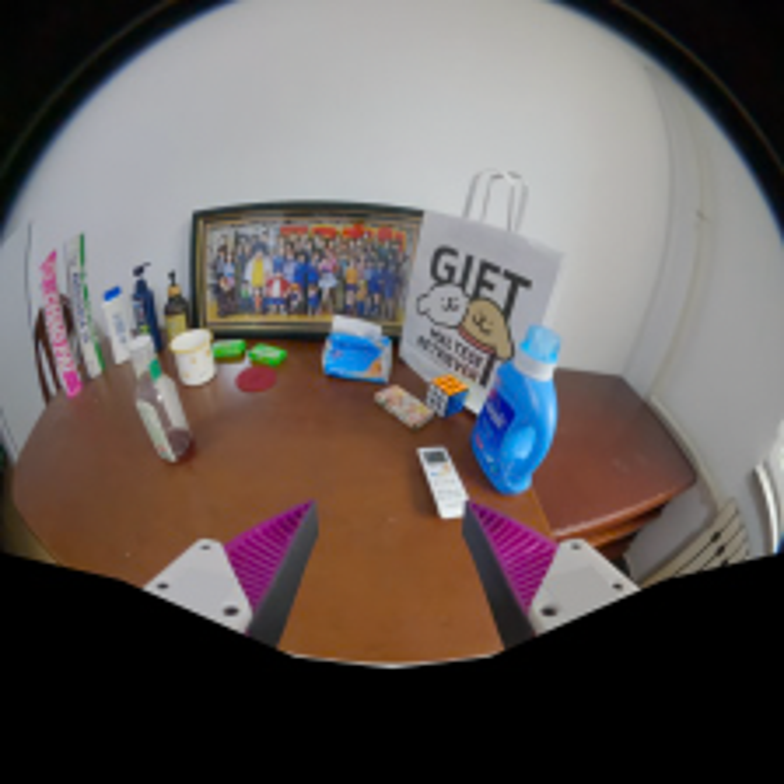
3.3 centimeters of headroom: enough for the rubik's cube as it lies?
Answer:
no
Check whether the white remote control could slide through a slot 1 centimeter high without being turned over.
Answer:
no
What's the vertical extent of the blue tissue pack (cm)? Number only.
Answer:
7.8
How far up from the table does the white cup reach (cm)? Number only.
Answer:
9.0
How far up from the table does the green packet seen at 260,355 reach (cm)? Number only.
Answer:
2.3
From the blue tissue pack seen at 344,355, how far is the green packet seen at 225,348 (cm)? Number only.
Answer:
29.7
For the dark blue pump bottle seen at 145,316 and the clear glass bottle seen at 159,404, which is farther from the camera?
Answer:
dark blue pump bottle
